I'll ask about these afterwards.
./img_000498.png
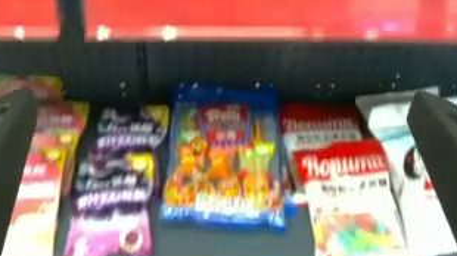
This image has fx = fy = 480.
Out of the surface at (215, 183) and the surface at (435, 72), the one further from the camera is the surface at (435, 72).
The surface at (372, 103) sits 29.0 inches from the camera.
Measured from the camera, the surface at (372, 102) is 29.0 inches away.
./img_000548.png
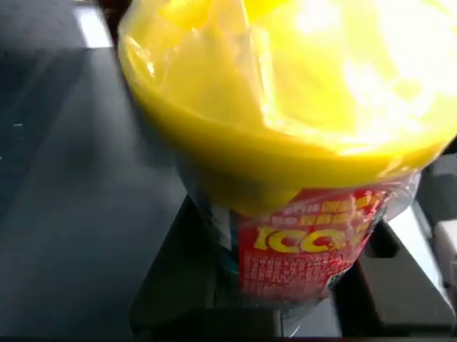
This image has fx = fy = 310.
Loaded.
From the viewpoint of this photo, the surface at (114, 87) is 16.9 inches away.
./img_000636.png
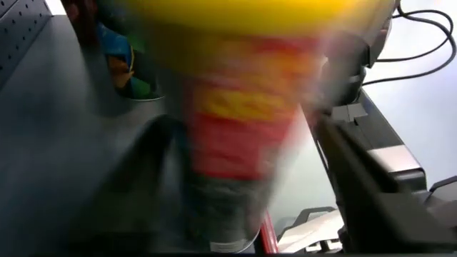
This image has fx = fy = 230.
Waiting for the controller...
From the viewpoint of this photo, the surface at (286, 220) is 41.3 inches away.
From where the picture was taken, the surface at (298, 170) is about 47.3 inches away.
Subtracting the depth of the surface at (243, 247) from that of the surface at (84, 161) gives 2.5 inches.
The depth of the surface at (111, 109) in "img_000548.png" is 15.6 inches.
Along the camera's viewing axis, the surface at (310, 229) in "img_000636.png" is 36.3 inches out.
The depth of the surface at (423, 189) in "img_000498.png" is 25.4 inches.
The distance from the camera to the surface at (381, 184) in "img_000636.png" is 3.3 inches.
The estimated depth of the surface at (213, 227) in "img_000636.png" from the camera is 5.6 inches.
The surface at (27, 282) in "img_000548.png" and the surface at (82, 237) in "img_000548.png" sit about 1.9 inches from each other.
